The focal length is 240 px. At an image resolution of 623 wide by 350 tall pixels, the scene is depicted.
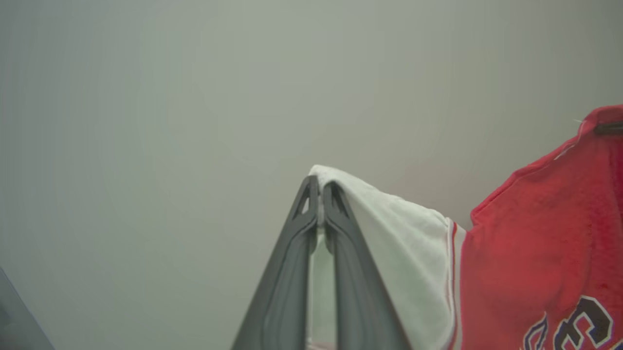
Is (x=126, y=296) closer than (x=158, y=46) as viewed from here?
No

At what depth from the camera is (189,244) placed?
1.207 feet

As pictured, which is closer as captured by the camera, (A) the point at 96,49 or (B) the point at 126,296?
(A) the point at 96,49

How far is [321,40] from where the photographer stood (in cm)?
34.7

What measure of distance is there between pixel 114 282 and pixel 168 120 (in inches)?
10.78

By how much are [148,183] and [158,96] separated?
0.130 meters

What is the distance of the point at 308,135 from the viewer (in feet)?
1.180

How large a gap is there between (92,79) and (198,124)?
164mm

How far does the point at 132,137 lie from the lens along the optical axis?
0.339 m

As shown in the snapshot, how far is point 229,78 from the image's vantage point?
1.120 feet

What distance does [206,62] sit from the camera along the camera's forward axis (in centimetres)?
33.7

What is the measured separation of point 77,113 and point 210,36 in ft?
0.737

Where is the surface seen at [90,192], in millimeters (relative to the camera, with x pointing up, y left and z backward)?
(-40, 330, -341)

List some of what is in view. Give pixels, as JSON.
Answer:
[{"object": "white sleeve", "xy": [404, 243]}]

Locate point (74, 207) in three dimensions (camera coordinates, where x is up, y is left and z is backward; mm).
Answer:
(-63, 358, -342)

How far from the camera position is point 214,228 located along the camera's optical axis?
0.370 meters

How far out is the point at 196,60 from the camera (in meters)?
0.335
